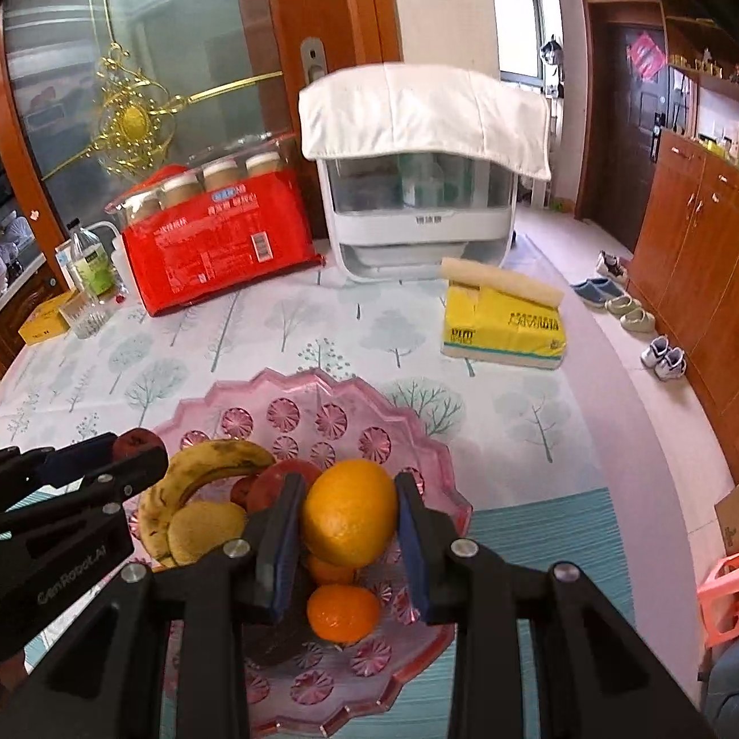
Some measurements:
Prompt: Is it correct to say that the red fruit at <266, 488> sits nearer to the camera than the large orange at <348, 519>?
(A) yes (B) no
Response: (B) no

Prompt: Is it true that the large orange at <348, 519> is closer to the camera than the red fruit at <266, 488>?
(A) yes (B) no
Response: (A) yes

